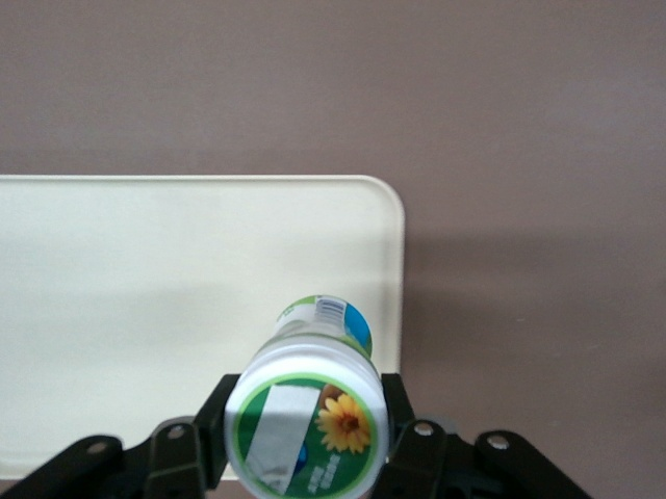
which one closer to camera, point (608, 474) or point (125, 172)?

Point (125, 172) is nearer.

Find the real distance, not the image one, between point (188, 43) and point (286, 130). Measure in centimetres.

My estimate is 9.8 cm.

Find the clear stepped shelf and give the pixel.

This photo doesn't show any clear stepped shelf.

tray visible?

Yes.

